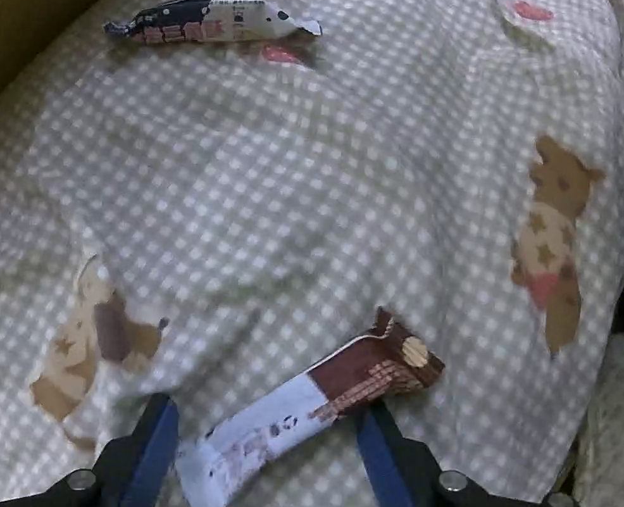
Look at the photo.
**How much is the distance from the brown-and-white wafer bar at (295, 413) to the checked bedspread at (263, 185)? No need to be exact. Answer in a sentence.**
The distance is about 72 mm.

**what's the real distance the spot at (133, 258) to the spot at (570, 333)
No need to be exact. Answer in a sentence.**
I get 154 mm.

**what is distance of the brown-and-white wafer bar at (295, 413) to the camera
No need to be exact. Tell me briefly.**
About 99 mm from the camera.

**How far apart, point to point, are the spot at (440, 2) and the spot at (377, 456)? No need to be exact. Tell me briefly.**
approx 194 mm

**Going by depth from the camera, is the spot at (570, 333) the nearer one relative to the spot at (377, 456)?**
No.

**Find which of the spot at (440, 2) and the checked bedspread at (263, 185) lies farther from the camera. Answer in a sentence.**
The spot at (440, 2) lies farther out.

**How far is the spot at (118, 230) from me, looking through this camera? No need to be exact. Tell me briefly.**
Roughly 119 mm from the viewpoint.

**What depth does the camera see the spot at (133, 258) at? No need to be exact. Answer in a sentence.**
That's 117 mm.

